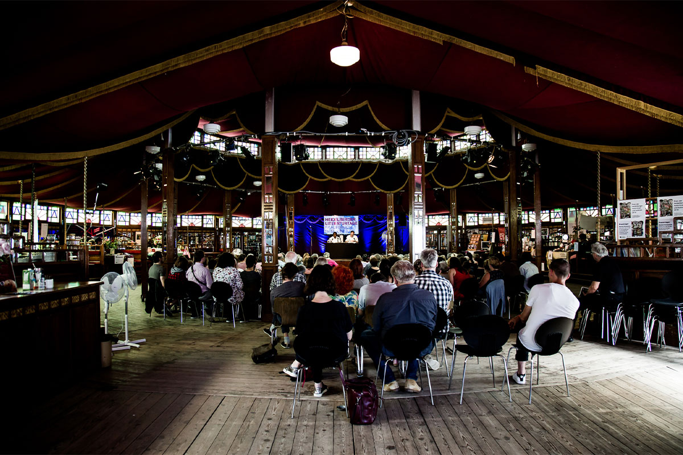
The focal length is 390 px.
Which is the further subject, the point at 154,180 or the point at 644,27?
the point at 154,180

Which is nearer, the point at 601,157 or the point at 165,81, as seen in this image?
the point at 165,81

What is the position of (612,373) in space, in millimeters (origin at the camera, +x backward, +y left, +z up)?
(-4230, -2958, -1596)

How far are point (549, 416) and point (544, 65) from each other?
12.9 ft

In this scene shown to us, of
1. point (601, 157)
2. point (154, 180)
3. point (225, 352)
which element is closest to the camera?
point (225, 352)

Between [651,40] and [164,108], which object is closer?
[651,40]

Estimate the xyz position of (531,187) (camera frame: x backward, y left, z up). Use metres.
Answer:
(-14.84, -7.28, 1.54)

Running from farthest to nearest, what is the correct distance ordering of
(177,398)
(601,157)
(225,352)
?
(601,157), (225,352), (177,398)

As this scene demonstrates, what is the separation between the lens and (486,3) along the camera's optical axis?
4.05 metres

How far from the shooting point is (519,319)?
4203mm

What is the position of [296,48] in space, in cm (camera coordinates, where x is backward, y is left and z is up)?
(-622, 73, 289)

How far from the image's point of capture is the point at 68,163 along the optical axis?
7.57 metres

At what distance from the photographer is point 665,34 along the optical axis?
10.7 ft

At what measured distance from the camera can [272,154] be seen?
762 centimetres

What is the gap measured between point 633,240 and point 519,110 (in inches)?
122

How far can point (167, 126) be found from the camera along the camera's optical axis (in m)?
7.53

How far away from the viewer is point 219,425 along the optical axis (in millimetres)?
3064

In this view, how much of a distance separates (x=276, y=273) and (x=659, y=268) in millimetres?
5716

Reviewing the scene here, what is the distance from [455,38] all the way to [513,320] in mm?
3625

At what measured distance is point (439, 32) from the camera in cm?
509

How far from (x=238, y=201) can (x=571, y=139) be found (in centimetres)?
1437

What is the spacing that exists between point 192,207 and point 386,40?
13.6 m

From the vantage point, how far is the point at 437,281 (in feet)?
13.5
